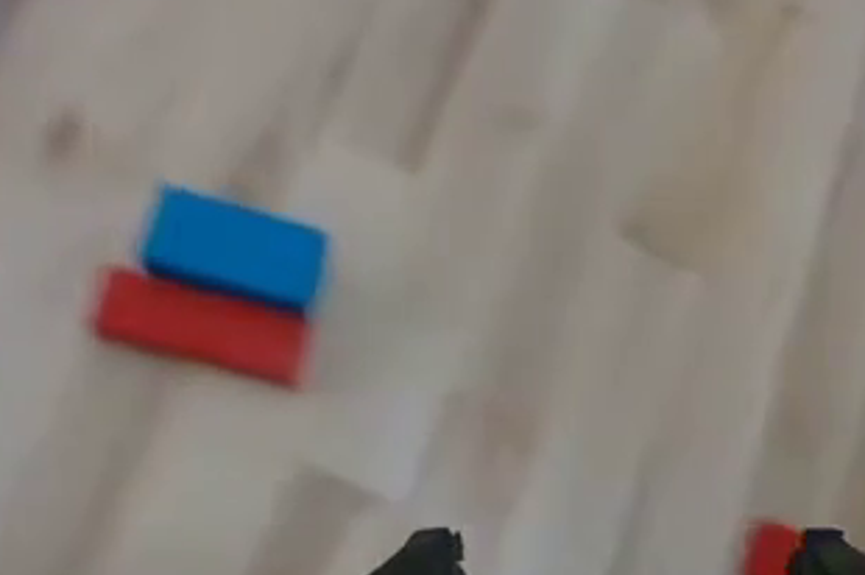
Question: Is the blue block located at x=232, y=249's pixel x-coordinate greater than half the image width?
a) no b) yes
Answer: a

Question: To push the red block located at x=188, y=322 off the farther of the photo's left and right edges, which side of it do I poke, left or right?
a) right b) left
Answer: b

